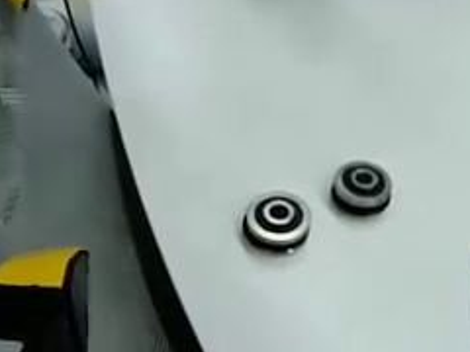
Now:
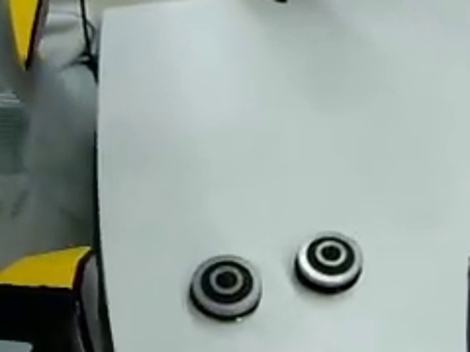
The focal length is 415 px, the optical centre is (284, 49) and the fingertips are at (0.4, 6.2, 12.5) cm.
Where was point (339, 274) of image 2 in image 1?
[374, 196]
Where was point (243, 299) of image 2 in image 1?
[295, 228]
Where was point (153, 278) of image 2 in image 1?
[203, 220]
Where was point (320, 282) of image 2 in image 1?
[358, 205]
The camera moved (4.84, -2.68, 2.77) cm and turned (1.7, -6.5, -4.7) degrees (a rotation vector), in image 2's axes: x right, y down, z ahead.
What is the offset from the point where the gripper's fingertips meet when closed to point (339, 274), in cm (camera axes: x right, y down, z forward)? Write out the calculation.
Match in image 1: (374, 196)
Lens distortion: significant, but it mostly cancels in the depth
Without the rotation = (374, 196) rotated by (-1.7, 6.5, 4.7) degrees = (412, 224)
Disparity in x = 412 - 339 = 73 px
Pixels from centre = 412 - 284 = 128 px
Depth = (focal length × move right - pixels from centre × move ahead) / disparity = (415 × 4.84 - 128 × 2.77) / 73 = (2008.6 - 354.56) / 73 = 1654.04 / 73 = 22.7 cm
Right of the camera ≈ 3.4 cm
Down from the camera ≈ 13.8 cm
Offset = (right, down, depth) - fingertips = (3.4, 13.8, 22.7) - (0.4, 6.2, 12.5) = (3.0, 7.6, 10.2) cm
Between the fingers? no
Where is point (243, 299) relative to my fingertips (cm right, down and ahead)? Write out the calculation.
Match in image 1: (295, 228)
Lens distortion: too large to triangulate
Depth ≈ 20.8 cm
Right of the camera ≈ -2.4 cm
Down from the camera ≈ 14.5 cm
Offset = (right, down, depth) - fingertips = (-2.4, 14.5, 20.8) - (0.4, 6.2, 12.5) = (-2.8, 8.3, 8.3) cm
Between the fingers? no
